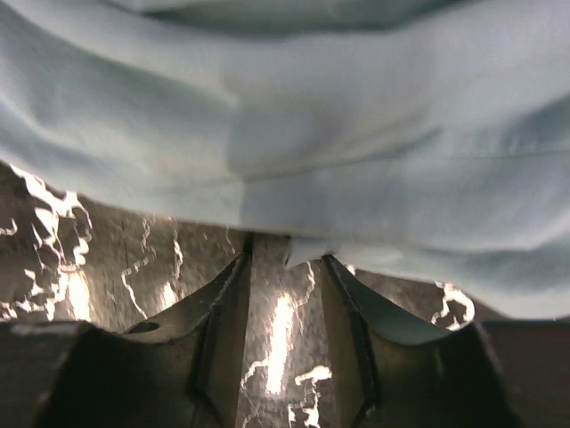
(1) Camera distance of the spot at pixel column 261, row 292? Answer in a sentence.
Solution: From where the picture was taken, the spot at pixel column 261, row 292 is about 16.0 centimetres away.
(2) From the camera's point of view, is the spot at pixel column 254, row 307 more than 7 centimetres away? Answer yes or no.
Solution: yes
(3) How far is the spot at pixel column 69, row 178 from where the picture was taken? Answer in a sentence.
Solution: The spot at pixel column 69, row 178 lies at roughly 11.5 centimetres from the camera.
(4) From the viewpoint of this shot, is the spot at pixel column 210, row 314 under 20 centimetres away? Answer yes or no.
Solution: yes
